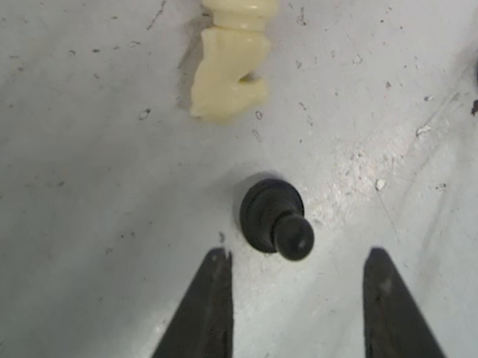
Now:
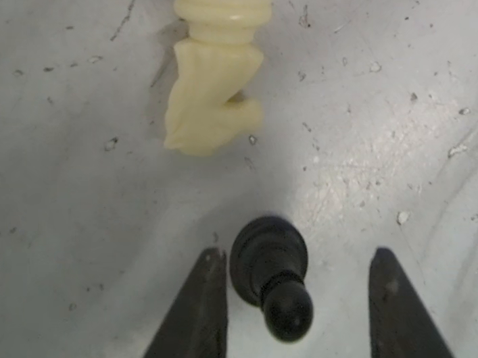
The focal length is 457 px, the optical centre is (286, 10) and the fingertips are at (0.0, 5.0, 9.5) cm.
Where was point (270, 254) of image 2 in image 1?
[274, 203]
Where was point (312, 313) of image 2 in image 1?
[312, 238]
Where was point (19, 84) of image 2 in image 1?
[71, 61]
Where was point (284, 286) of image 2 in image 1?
[288, 219]
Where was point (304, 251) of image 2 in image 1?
[301, 206]
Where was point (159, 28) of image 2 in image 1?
[186, 20]
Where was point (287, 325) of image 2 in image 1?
[293, 246]
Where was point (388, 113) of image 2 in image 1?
[368, 97]
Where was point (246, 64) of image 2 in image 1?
[258, 48]
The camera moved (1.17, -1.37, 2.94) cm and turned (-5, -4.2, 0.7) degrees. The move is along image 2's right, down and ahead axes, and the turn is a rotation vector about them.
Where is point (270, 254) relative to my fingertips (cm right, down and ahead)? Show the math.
Match in image 1: (274, 203)
Lens distortion: small
With the camera's turn undone = (274, 203) rotated by (5, 4.2, -0.7) degrees = (309, 158)
Parallax in y = 158 - 254 = -96 px
Pixels from centre = 158 - 10 = 148 px
Depth = (focal length * move down - pixels from centre * move ahead) / parallax = (457 * (-1.37) - 148 * 2.94) / (-96) = (-626.09 - 435.12) / (-96) = -1061.21 / (-96) = 11.1 cm
Right of the camera: about -0.4 cm
Down from the camera: about 5.5 cm
Offset = (right, down, depth) - fingertips = (-0.4, 5.5, 11.1) - (0.0, 5.0, 9.5) = (-0.4, 0.5, 1.6) cm
Would closing now pinch that exact spot? maybe
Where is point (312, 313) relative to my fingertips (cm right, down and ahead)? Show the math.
Match in image 1: (312, 238)
Lens distortion: small
With the camera's turn undone = (312, 238) rotated by (5, 4.2, -0.7) degrees = (347, 191)
Parallax in y = 191 - 313 = -122 px
Pixels from centre = 191 - 10 = 181 px
Depth = (focal length * move down - pixels from centre * move ahead) / parallax = (457 * (-1.37) - 181 * 2.94) / (-122) = (-626.09 - 532.14) / (-122) = -1158.23 / (-122) = 9.5 cm
Right of the camera: about 0.5 cm
Down from the camera: about 5.9 cm
Offset = (right, down, depth) - fingertips = (0.5, 5.9, 9.5) - (0.0, 5.0, 9.5) = (0.5, 0.9, 0.0) cm
Would closing now pinch that exact spot? yes
